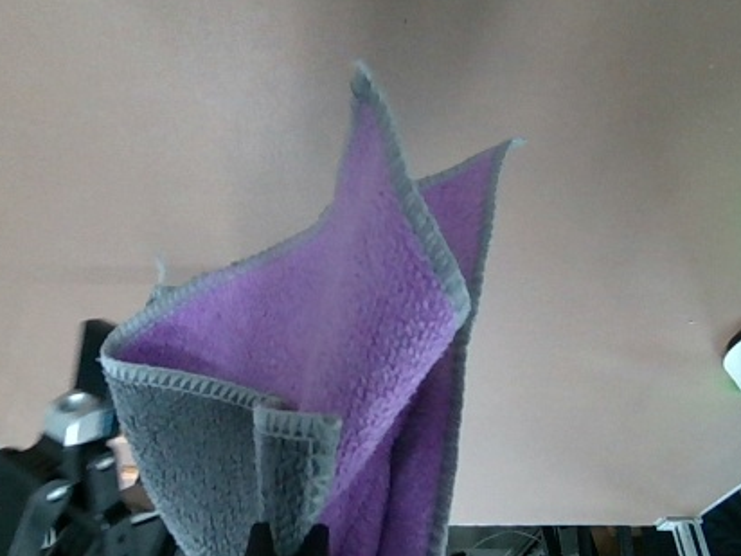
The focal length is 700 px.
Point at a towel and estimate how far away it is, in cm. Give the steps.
Position in the image: (286, 385)
Edges: (146, 306), (462, 360)
Size in the image = √((462 - 146)² + (360 - 306)²) = 321 px
Actual size ≈ 8.4 cm
Distance from the camera = focal length · actual size / size in the image = 700 · 8.4 / 321 = 18.3 cm
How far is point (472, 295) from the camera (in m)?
0.170
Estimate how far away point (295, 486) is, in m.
0.147
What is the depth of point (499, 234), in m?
0.646
